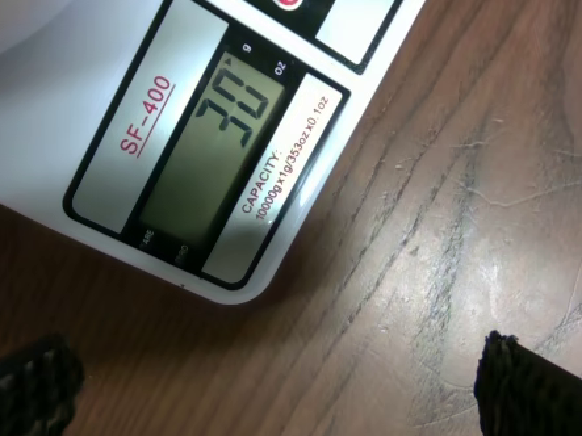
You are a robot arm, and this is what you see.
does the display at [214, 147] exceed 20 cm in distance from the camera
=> no
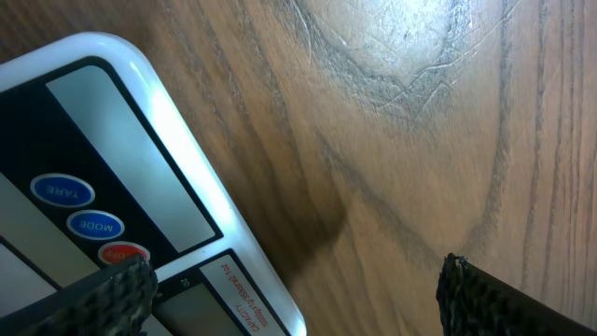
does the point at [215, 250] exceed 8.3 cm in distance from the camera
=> yes
